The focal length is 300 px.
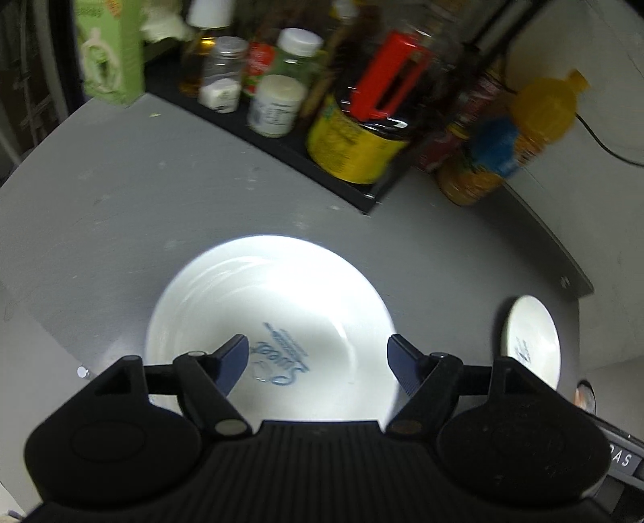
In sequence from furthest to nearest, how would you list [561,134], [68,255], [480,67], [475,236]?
1. [475,236]
2. [561,134]
3. [68,255]
4. [480,67]

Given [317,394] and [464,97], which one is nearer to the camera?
[464,97]

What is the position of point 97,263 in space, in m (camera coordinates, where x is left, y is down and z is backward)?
(0.204, -0.004, -0.221)

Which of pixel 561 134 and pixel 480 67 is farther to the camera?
pixel 561 134

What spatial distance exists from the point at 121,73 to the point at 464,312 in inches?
20.36

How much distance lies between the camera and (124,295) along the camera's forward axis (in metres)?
0.22

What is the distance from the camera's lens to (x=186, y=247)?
26.0 centimetres

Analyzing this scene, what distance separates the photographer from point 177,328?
209 millimetres

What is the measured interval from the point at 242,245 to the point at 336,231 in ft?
0.39

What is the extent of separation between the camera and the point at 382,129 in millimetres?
255

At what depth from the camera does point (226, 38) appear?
244 mm

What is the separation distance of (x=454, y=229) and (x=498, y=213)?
15.0 cm

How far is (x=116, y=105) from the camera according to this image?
0.28 m

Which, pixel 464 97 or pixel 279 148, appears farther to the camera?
pixel 279 148

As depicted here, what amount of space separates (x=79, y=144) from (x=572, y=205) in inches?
29.65

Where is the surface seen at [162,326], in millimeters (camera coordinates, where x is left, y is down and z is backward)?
(113, 43, -192)

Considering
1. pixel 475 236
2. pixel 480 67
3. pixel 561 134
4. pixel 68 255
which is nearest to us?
pixel 480 67

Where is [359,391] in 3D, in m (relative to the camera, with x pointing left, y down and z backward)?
(-0.035, 0.108, -0.246)

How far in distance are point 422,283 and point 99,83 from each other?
48.7cm

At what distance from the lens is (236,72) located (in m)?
0.27

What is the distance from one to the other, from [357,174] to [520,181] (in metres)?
0.33

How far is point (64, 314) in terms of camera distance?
19.4 cm

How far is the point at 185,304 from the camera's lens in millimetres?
217
